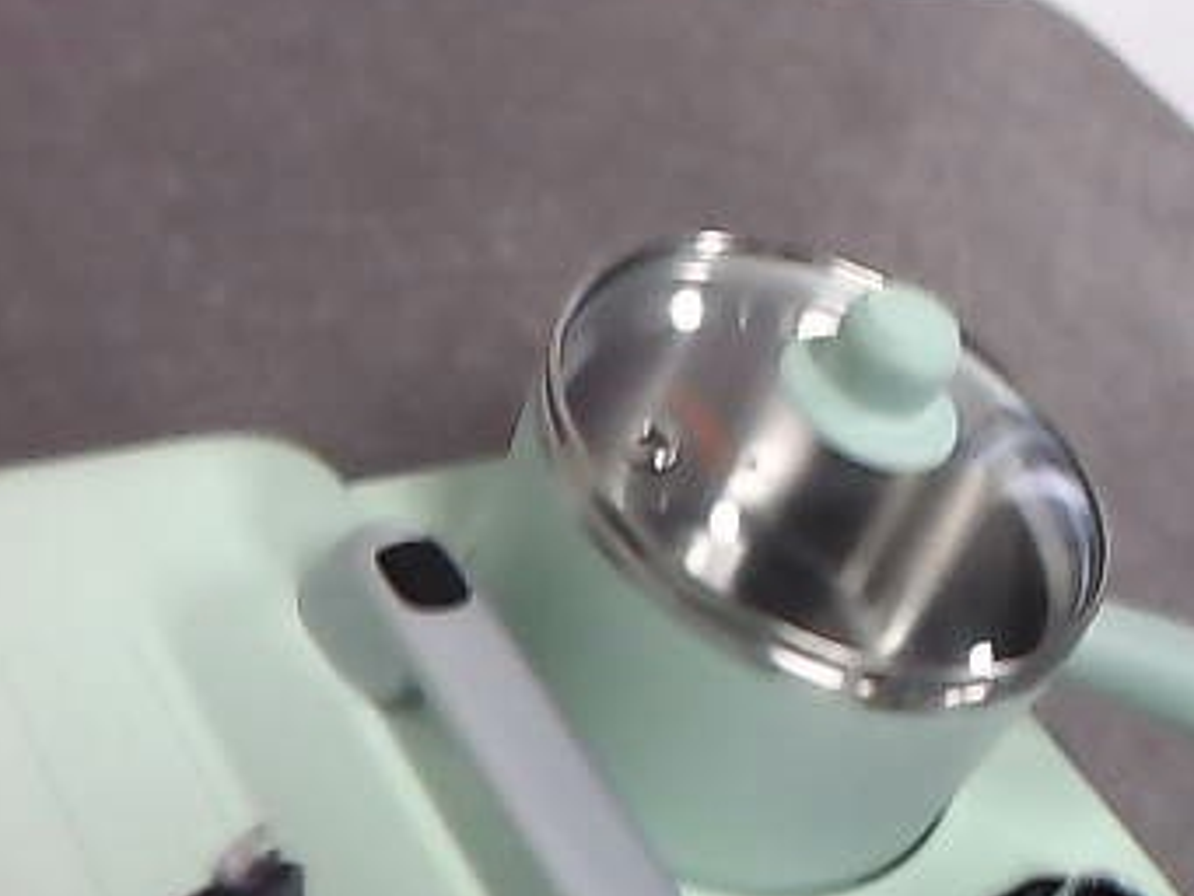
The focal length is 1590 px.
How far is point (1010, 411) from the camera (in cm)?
43.7
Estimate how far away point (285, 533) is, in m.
0.391
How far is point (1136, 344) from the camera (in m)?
0.833
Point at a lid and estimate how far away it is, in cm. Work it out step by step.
Location: (786, 435)
Edges: (566, 318), (1086, 615)
Apparent size = √((1086 - 566)² + (615 - 318)²) = 599 px
Actual size ≈ 15.2 cm
Distance = focal length · actual size / apparent size = 1590 · 15.2 / 599 = 40.3 cm
